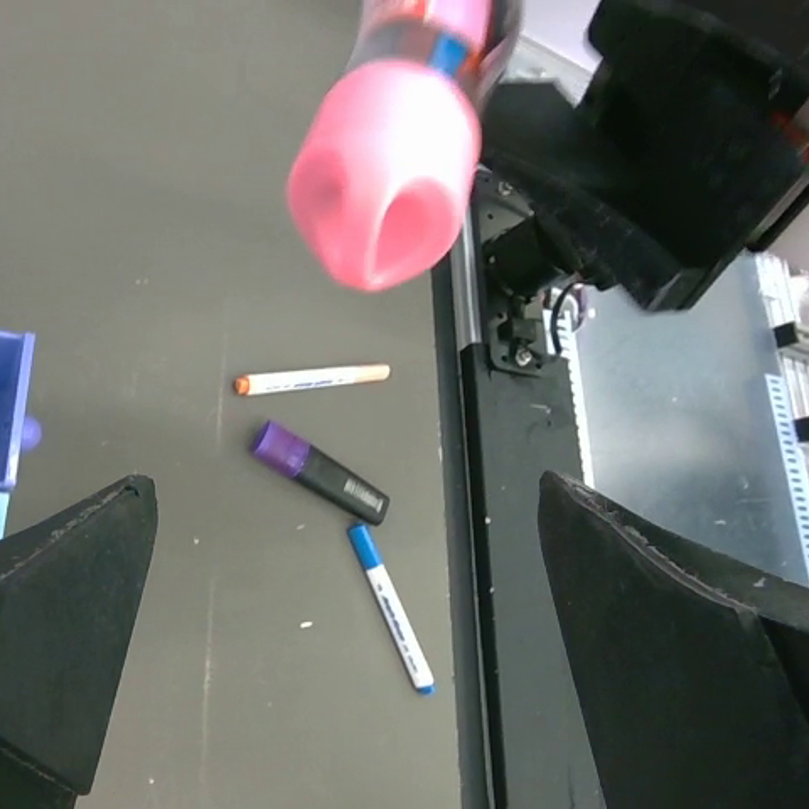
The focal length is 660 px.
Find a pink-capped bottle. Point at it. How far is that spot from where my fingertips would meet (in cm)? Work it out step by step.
Where the fingertips would meet: at (343, 490), depth ≈ 14.9 cm
Pink-capped bottle: at (381, 177), depth ≈ 14.0 cm
Forward = object depth - fingertip depth = 14.0 - 14.9 = -0.9 cm
Right of the fingertips ≈ 0.8 cm
Down from the fingertips ≈ -6.8 cm
Distance = √(forward² + right² + down²) = √((-0.9)² + 0.8² + (-6.8)²) = 6.9 cm
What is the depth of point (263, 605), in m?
0.410
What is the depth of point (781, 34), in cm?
15.5
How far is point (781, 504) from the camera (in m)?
0.738
